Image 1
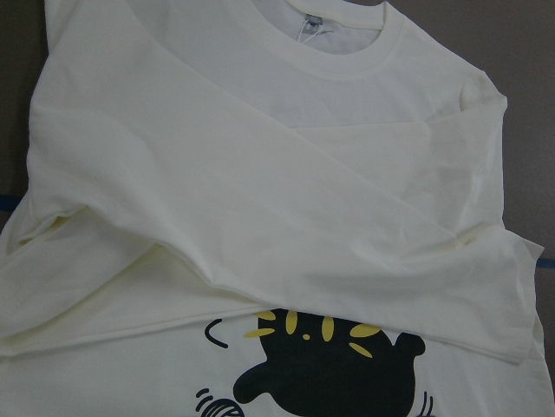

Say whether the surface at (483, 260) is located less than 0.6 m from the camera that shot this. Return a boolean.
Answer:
True
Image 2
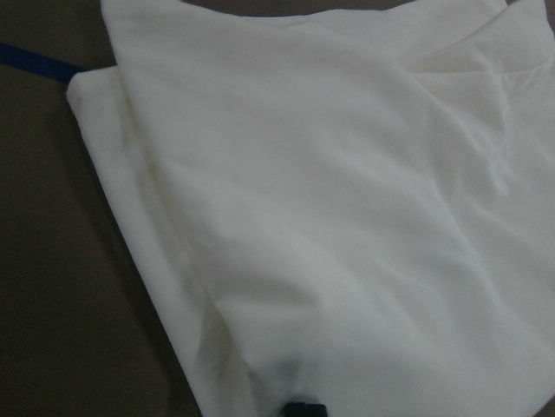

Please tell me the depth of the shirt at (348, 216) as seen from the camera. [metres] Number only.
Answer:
0.21
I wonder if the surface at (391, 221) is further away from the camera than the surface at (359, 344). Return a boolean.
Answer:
True
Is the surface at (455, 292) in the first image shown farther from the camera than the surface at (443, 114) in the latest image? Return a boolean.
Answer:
True
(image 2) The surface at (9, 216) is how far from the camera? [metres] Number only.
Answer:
0.16
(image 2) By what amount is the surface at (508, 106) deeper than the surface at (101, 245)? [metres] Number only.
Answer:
0.12
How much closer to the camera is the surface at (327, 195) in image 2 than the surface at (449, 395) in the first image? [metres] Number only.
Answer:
0.13
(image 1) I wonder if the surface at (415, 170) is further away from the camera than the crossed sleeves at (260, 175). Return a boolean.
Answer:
True
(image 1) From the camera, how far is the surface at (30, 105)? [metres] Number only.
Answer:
0.26
